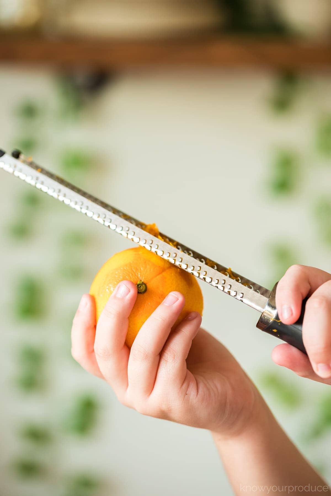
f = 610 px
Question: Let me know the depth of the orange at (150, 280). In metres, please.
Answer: 0.402m or so.

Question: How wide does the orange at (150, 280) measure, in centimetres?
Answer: Close to 7.2cm.

